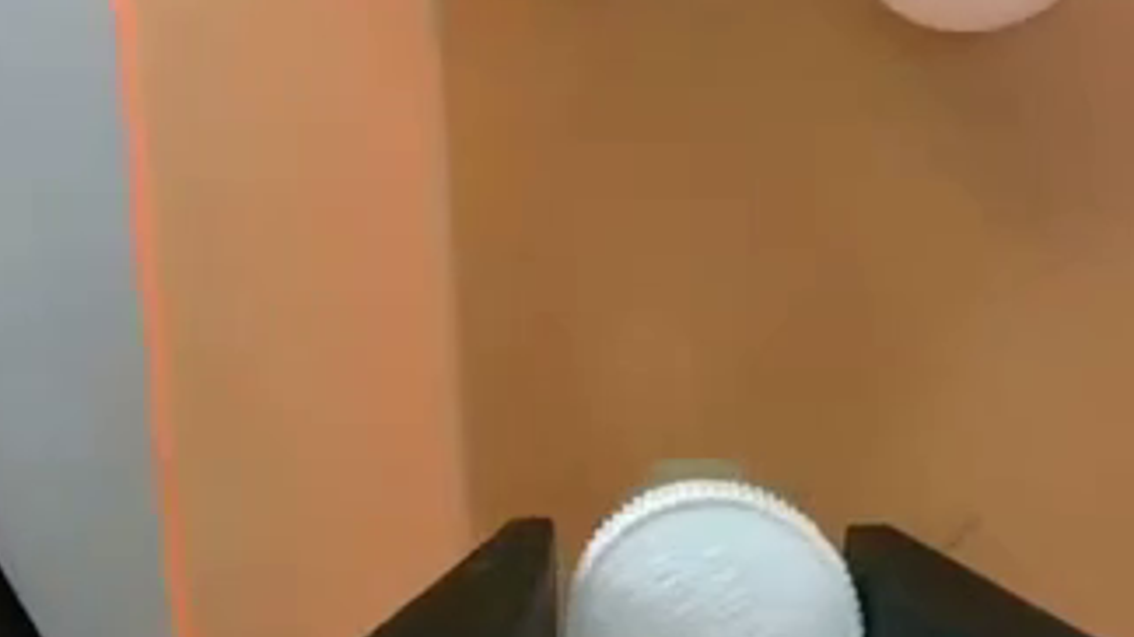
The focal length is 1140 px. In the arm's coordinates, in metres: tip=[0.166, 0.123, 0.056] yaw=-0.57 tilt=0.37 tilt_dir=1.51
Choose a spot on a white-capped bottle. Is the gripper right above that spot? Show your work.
White-capped bottle: at (712, 631)
Spot straight below the gripper: (706, 568)
Error right in the image ≈ 0.002 m
Error up in the image ≈ -0.002 m
Image right, in the arm's axes = (cos(yaw), sin(yaw)) = (cos(-0.57), sin(-0.57)) = (0.842, -0.540)
Image up, in the arm's axes = (-sin(yaw), cos(yaw)) = (0.540, 0.842)
Move = error right * image right + error up * image up = 0.002 * (0.842, -0.540) + (-0.002) * (0.540, 0.842) = (0.001, -0.003) m
Goal = tip + move = (0.166, 0.123) + (0.001, -0.003) = (0.167, 0.120) m
Distance to move = sqrt(0.001^2 + (-0.003)^2) = 0.003 m
Lined up (within 0.02 m)? 0.003 < 0.02, so yes
